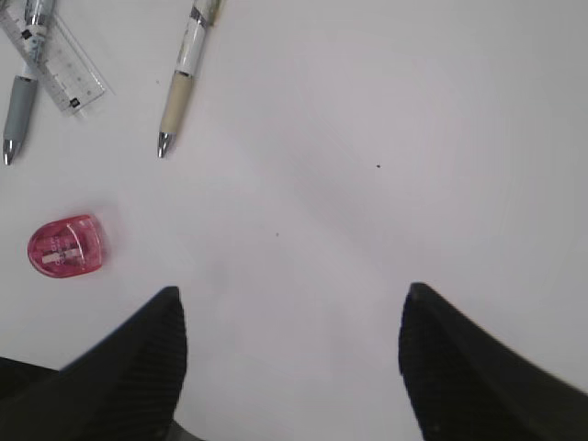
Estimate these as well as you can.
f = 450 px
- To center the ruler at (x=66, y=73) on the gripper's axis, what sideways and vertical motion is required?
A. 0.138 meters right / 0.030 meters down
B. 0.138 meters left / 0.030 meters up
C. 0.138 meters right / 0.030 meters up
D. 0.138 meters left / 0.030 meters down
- B
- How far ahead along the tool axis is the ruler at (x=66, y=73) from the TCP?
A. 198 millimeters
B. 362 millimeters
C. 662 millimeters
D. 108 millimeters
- A
